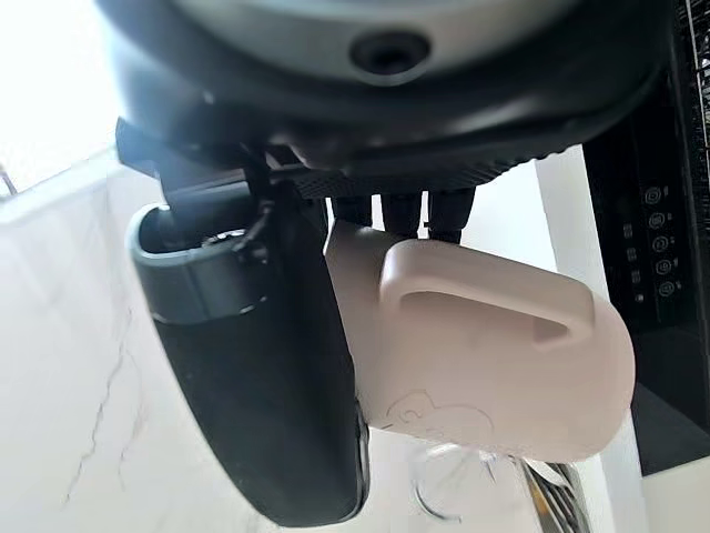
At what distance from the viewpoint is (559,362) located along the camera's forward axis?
0.099m

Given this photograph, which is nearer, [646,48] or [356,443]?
[646,48]

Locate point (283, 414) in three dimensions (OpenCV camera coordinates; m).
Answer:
(-0.014, 0.026, 0.065)

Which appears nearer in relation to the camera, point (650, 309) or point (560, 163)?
point (560, 163)

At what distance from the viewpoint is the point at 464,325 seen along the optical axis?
0.095 metres

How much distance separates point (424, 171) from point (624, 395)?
97mm

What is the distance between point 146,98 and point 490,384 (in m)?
0.104

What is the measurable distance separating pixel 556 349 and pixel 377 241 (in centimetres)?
6.2

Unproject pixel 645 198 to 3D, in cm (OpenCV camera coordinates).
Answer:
(25.4, -7.1, 29.2)

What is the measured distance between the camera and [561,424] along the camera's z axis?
105 mm

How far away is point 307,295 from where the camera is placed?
0.215 ft

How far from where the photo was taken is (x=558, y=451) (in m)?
0.107

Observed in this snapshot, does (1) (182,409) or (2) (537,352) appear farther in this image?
(1) (182,409)

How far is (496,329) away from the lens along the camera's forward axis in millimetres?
97

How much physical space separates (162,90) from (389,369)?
0.080 m

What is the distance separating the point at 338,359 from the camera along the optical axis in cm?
7.6

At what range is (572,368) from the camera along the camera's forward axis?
0.099 meters

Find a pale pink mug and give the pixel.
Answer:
(487, 356)
